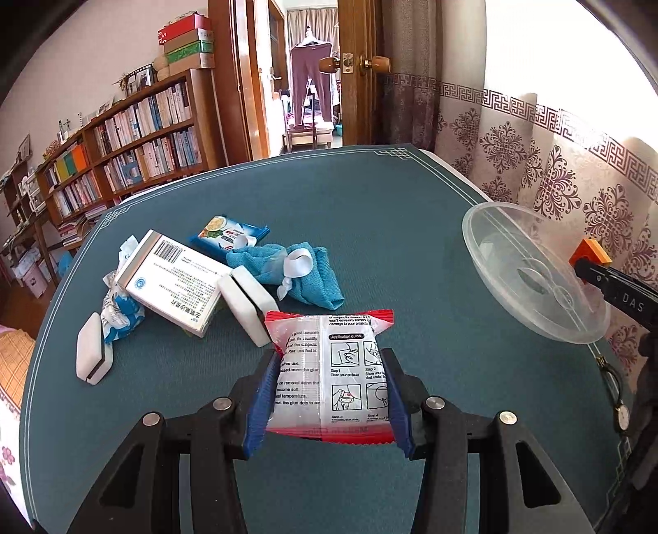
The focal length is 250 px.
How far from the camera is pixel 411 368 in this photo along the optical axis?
0.180 meters

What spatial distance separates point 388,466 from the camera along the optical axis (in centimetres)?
13.3

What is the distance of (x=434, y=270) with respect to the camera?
0.249 m

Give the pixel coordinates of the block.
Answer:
[590, 253]

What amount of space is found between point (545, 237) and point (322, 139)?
10.592 ft

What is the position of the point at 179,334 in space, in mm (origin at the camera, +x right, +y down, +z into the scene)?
(-142, 43, 204)

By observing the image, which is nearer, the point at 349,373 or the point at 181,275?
the point at 349,373

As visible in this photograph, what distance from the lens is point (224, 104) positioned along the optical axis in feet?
3.193

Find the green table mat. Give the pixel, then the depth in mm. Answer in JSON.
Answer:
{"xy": [391, 230], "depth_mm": 295}

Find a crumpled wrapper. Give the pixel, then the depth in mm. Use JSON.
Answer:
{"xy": [119, 308], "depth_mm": 169}

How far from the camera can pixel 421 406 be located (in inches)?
2.93

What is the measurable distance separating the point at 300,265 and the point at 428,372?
125 mm

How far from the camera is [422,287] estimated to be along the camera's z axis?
0.766 feet

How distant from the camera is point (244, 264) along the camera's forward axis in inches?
8.58

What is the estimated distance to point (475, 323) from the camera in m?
0.202

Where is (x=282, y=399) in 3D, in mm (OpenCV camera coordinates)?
(-20, 45, 95)

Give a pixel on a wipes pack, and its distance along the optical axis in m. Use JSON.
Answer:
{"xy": [228, 234], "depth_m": 0.266}

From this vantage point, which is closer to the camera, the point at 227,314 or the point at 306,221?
the point at 227,314

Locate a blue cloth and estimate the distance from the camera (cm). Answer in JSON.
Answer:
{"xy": [321, 283], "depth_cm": 19.2}

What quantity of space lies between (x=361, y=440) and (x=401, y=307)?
5.80 inches

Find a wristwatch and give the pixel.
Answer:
(621,407)

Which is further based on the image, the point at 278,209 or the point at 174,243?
the point at 278,209
